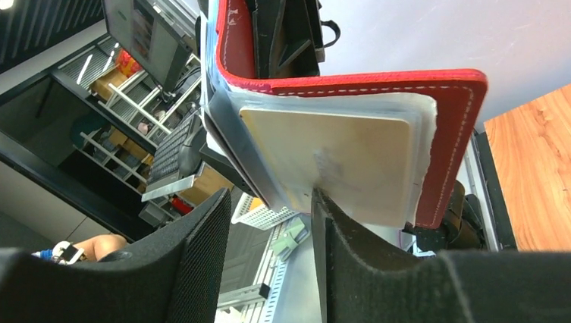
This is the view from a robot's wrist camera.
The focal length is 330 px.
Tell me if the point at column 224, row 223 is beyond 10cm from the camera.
Yep
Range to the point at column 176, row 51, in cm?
58.2
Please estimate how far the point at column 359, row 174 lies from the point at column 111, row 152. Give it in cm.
479.7
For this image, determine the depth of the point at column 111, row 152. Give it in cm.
431.6
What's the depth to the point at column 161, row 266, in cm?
6.4
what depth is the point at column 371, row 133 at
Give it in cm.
10.7
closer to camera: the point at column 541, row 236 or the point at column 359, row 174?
point at column 359, row 174
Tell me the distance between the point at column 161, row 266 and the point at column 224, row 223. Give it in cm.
6.3
